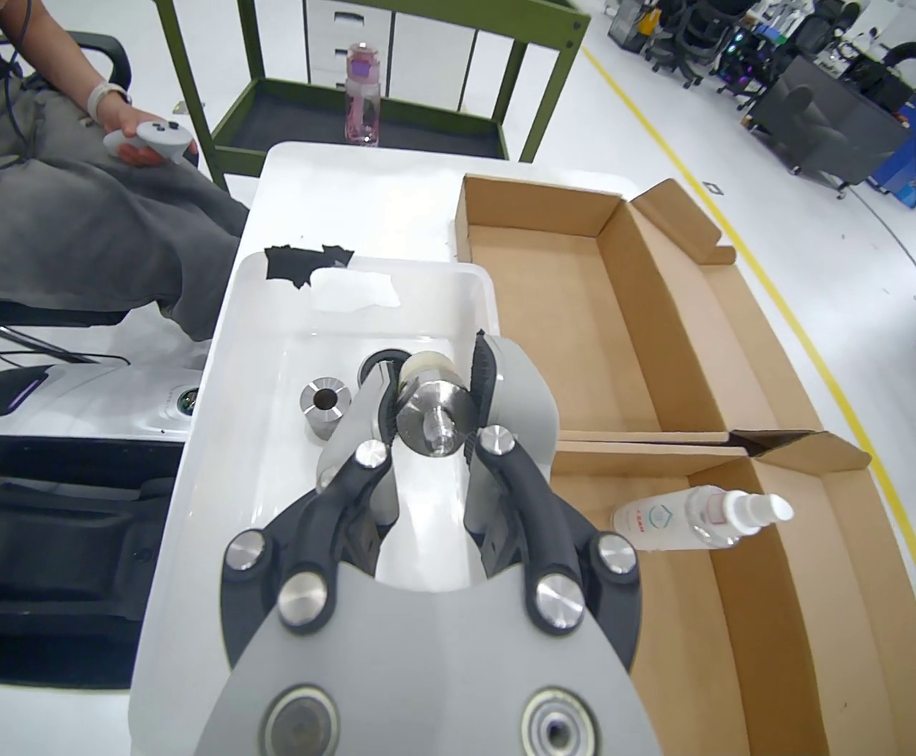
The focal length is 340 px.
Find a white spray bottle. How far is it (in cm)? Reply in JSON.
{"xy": [686, 519], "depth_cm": 21.5}
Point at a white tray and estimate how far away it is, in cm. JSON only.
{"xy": [214, 400], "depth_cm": 20.7}
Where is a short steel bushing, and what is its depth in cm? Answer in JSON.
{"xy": [327, 409], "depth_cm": 27.4}
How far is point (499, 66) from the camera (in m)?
2.33
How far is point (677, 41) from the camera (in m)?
2.90
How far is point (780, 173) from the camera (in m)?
2.40
